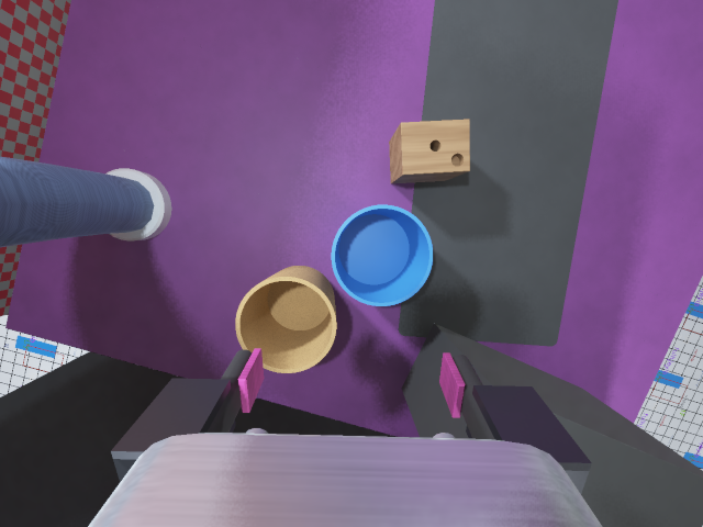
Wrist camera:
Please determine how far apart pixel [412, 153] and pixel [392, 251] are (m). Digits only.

0.14

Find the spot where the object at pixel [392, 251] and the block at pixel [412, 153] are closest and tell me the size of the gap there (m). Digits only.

0.04

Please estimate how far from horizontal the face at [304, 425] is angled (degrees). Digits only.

90

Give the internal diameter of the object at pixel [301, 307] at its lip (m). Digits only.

0.10

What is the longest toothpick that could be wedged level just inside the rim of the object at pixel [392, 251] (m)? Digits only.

0.10

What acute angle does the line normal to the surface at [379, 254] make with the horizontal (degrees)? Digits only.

90

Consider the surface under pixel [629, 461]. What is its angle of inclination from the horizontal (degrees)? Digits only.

0

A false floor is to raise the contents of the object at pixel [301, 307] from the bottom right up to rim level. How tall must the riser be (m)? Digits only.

0.11

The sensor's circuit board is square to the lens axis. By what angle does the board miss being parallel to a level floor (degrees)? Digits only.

8

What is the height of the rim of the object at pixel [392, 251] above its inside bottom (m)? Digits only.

0.08

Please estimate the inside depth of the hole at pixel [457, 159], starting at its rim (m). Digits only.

0.01

